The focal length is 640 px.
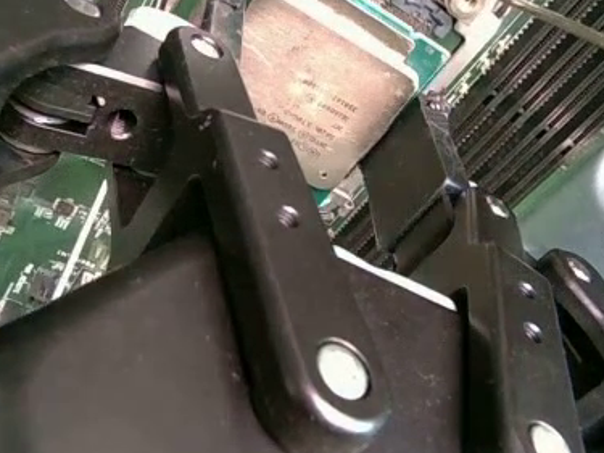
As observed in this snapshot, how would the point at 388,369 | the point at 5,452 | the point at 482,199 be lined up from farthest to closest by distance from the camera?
the point at 482,199, the point at 388,369, the point at 5,452

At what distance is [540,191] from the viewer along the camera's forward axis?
0.193 m

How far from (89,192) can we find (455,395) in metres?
0.134

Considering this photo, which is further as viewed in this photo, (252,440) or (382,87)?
(382,87)

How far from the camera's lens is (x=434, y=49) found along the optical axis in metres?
0.149

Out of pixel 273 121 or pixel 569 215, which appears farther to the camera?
pixel 569 215

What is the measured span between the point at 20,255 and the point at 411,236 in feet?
0.424

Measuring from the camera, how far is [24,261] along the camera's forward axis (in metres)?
0.202

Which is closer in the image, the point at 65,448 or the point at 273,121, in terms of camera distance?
the point at 65,448

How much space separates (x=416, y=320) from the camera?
93 millimetres

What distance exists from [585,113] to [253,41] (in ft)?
0.316

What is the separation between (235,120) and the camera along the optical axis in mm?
95

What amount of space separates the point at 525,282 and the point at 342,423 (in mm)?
55

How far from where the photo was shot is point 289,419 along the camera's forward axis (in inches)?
2.51

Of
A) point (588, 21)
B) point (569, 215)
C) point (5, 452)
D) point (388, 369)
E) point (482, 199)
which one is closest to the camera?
point (5, 452)

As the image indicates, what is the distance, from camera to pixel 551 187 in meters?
0.193

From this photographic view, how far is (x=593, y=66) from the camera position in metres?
0.167

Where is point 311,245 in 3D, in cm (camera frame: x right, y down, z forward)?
(0.1, 0.2, 8.1)

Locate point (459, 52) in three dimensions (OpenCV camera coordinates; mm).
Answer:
(40, -44, 161)

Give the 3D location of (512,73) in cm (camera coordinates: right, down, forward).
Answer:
(5.4, -3.9, 16.4)

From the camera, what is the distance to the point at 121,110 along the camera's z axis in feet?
0.356

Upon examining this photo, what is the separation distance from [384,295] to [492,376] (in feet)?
0.060

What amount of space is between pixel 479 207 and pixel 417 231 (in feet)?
0.046
